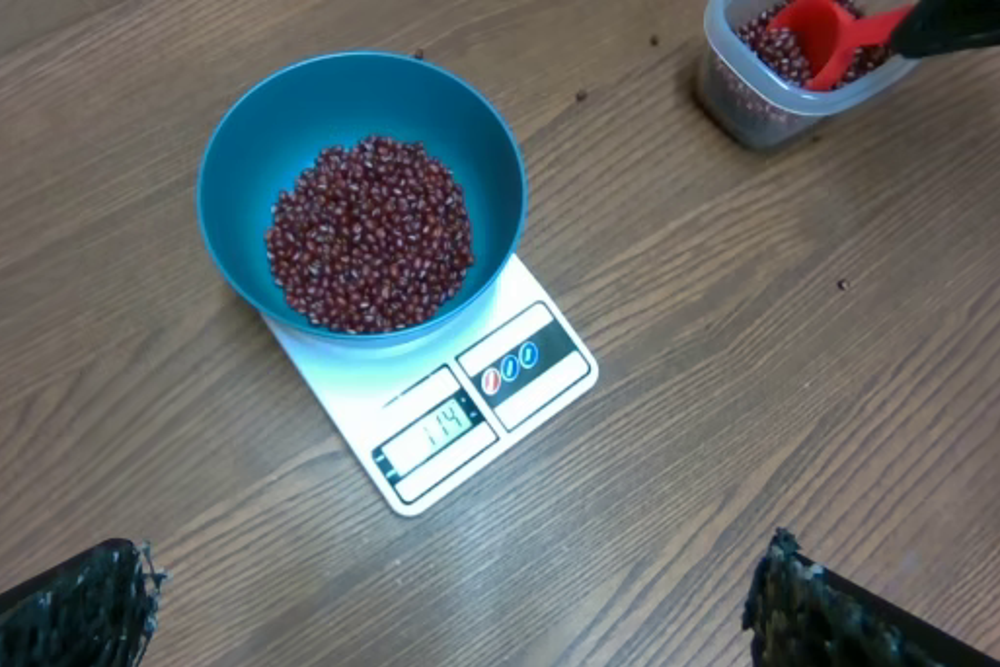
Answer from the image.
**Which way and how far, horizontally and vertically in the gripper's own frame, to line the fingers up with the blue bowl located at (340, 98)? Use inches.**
You'd move 2.7 in left and 1.7 in up.

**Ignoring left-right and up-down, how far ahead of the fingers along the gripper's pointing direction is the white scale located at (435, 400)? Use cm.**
Close to 25.4 cm.

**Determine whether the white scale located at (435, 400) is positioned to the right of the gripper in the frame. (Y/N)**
N

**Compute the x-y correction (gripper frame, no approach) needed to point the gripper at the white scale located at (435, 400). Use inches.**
Move 0.5 in left and 4.6 in down.

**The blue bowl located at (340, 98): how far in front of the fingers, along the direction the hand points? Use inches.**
Around 12.7 in forward.

